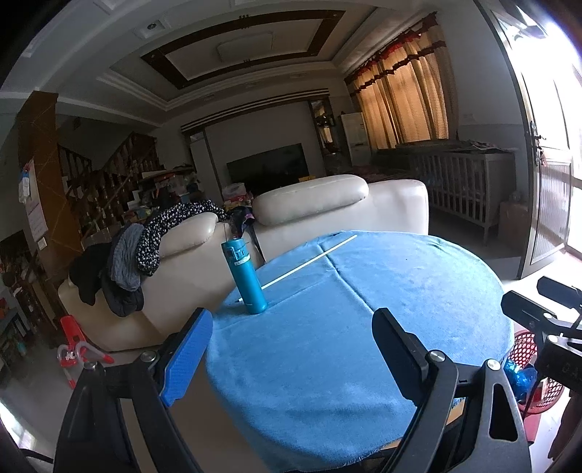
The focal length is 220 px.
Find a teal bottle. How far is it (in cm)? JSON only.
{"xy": [235, 250], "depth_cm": 57.1}
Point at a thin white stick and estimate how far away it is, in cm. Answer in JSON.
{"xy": [352, 237], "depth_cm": 98.8}
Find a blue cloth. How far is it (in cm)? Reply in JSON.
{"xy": [300, 375], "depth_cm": 42.3}
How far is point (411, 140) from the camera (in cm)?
299.6
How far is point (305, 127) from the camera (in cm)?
442.7
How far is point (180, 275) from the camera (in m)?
1.004
